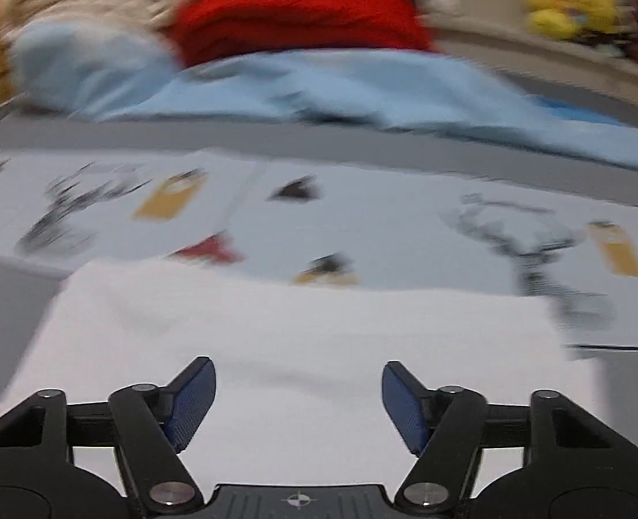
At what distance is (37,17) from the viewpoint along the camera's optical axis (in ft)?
2.75

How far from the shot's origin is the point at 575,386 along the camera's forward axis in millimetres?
321

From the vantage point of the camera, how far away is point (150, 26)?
84.5 centimetres

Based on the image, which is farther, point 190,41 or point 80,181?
point 190,41

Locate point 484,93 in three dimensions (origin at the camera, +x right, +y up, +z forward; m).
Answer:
(0.305, 0.305, 0.715)

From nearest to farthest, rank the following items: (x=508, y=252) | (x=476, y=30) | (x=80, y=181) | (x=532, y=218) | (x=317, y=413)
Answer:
(x=317, y=413) < (x=508, y=252) < (x=532, y=218) < (x=80, y=181) < (x=476, y=30)

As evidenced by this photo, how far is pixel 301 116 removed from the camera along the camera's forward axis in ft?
2.56

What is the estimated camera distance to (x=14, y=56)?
77.3 cm

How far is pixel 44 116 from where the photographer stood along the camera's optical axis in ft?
2.94

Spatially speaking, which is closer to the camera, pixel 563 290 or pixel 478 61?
pixel 563 290

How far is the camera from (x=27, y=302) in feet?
1.30

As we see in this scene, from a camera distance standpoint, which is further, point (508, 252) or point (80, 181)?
point (80, 181)

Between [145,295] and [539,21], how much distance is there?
1.35 metres

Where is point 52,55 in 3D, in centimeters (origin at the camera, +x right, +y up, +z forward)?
(-61.5, 48.0, 78.7)

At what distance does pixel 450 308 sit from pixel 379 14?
2.090ft

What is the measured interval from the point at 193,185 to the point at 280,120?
27.2 cm

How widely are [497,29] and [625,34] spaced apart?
0.51 m

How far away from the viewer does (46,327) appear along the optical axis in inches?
14.38

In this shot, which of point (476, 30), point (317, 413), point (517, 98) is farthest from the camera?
point (476, 30)

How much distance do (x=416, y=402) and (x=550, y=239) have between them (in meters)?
0.49

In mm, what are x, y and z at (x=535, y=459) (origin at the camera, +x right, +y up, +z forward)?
(38, -34, 63)

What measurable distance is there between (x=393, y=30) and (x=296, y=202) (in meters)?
0.46

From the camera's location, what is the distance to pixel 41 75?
0.82 meters
